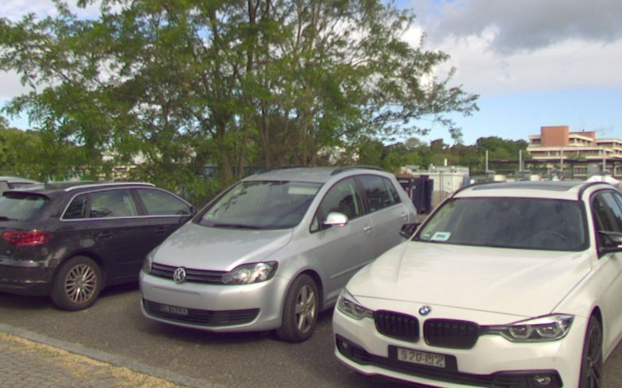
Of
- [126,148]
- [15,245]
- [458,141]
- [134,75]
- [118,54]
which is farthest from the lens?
[458,141]

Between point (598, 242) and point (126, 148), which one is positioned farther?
point (126, 148)

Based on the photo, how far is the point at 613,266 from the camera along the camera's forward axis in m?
5.11

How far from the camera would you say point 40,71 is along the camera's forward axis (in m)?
14.7

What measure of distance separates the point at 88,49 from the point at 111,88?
109 centimetres

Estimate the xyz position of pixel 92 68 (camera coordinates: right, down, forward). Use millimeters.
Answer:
(-4855, -2719, 14057)

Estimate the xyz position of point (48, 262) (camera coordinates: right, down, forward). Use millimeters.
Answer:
(-2909, 735, 7048)

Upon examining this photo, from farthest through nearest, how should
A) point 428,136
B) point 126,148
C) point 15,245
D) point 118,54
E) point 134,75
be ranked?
point 428,136
point 134,75
point 118,54
point 126,148
point 15,245

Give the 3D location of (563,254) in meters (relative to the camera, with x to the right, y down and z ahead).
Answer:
(1.82, 0.42, 4.93)

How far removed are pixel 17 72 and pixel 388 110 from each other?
1071cm

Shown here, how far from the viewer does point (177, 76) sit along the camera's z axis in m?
13.3

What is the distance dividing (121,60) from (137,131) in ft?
5.01

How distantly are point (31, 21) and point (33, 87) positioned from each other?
1583 millimetres

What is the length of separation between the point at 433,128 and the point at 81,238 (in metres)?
11.1

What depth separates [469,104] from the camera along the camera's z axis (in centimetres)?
1730

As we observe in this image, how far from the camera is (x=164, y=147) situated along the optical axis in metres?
12.7

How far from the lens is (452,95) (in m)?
17.5

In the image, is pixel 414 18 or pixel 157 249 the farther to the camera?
pixel 414 18

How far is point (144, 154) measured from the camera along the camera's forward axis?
14011 millimetres

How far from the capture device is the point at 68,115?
40.8 feet

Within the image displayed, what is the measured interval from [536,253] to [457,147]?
12909 millimetres

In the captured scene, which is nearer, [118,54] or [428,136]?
[118,54]

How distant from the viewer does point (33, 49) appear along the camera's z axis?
13.1 metres
